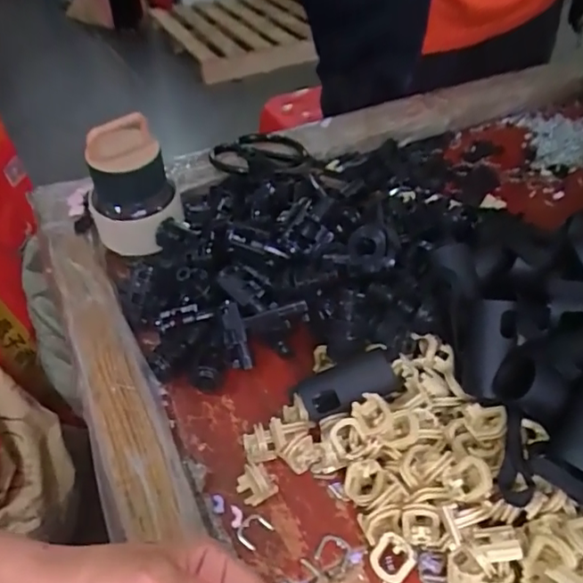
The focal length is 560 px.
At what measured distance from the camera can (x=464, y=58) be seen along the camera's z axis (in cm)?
68.6

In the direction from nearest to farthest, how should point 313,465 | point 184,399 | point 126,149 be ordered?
point 313,465 < point 184,399 < point 126,149

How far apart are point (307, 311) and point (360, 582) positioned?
182mm

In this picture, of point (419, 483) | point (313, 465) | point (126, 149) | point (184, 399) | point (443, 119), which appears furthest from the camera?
point (443, 119)

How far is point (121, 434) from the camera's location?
0.38m

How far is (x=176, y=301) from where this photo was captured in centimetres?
45.6

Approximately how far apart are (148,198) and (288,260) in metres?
0.14

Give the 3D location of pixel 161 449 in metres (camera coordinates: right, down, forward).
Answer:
(-0.085, 0.103, 0.364)

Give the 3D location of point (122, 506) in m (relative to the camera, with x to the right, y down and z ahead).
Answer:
(-0.101, 0.129, 0.335)

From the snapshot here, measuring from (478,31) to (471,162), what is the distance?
0.20m

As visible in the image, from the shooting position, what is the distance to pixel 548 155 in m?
0.63

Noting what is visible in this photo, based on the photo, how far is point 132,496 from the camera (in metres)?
0.34

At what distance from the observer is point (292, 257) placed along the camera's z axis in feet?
1.41

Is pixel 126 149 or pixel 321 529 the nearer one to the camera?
pixel 321 529

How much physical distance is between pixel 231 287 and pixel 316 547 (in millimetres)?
191

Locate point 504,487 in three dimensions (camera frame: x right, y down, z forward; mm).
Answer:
(115, 105, 300)

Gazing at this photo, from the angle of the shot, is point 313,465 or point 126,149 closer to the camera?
point 313,465

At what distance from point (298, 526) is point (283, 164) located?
0.37 m

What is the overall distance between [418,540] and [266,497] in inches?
3.72

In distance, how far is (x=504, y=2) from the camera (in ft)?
2.45

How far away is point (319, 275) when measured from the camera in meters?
0.41

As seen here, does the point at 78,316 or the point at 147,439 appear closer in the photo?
the point at 147,439

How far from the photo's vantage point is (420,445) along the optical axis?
1.108ft
